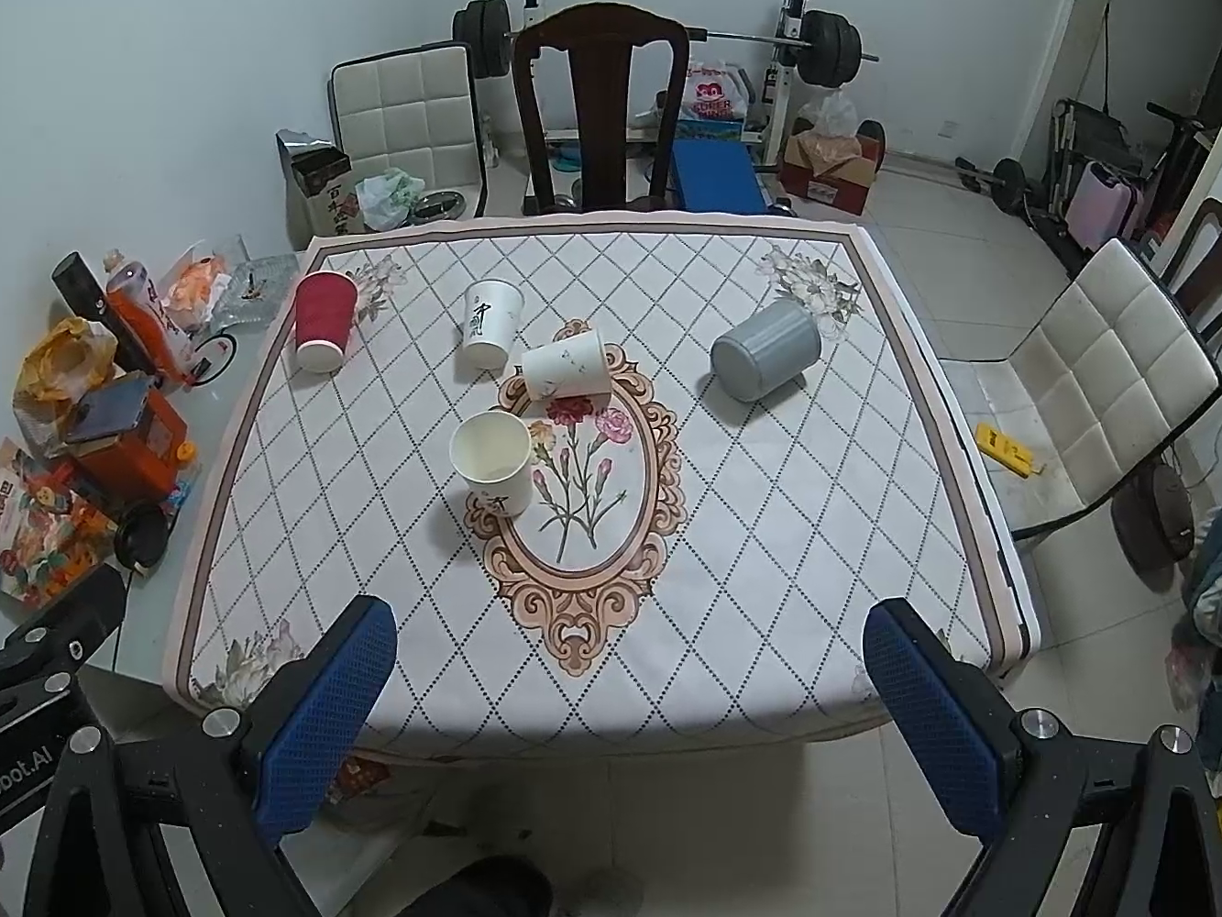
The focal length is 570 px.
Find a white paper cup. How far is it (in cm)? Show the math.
Pixel: (492, 443)
Edges: (452, 463), (531, 463)
Span in pixels = 531 − 452 = 79 px
True span ≈ 7.0 cm
Distance from the camera = focal length × true span ÷ span in pixels = 570 × 7.0 ÷ 79 = 50.5 cm
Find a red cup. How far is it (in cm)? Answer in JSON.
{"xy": [324, 294], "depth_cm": 61.6}
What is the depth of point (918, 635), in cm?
9.2
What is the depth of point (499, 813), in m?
0.91
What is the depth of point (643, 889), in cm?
84.4
